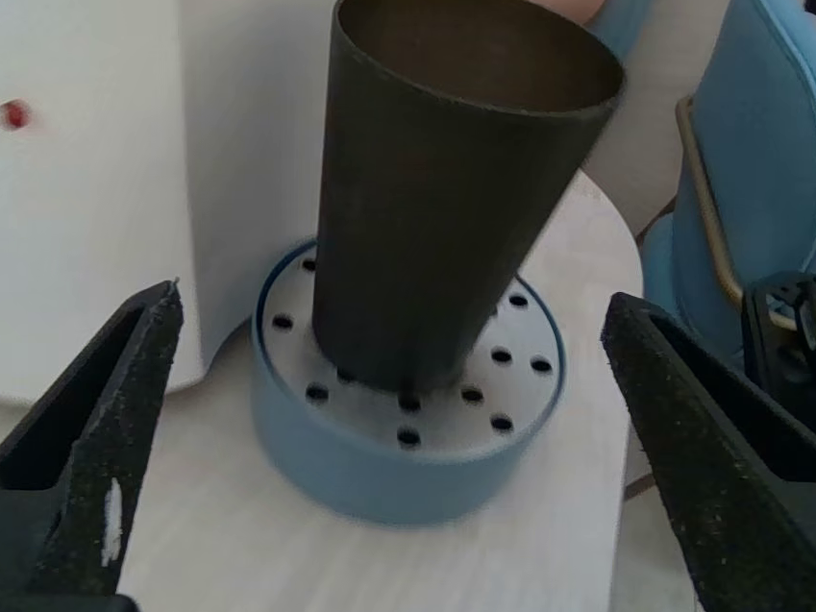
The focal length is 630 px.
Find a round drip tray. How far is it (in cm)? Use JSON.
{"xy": [401, 457], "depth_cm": 22.3}
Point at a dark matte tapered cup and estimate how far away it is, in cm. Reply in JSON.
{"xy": [474, 83], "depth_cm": 20.4}
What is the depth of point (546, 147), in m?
0.155
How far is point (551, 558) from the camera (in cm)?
24.9
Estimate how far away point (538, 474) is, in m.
0.276
